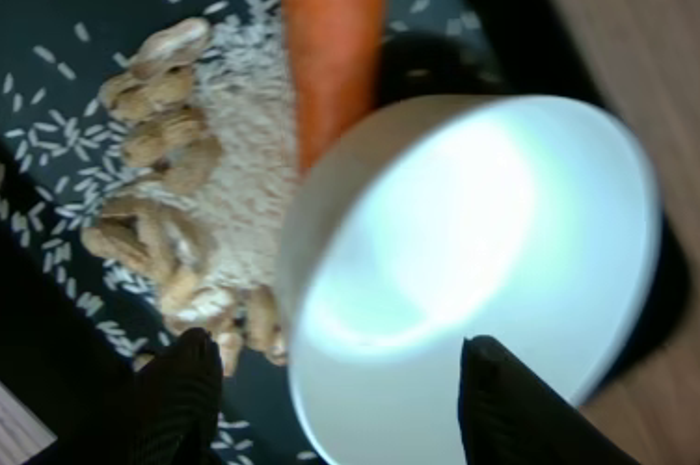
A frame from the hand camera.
(1) left/right + up/down from the gripper's centerline to the carrot
Answer in mm. Roughly is fine.
Solution: left 2; up 26
(2) How far does the TCP still need to travel forward to reach the level of the carrot? Answer in mm. Roughly is fine. Leave out the unit.
Solution: 107
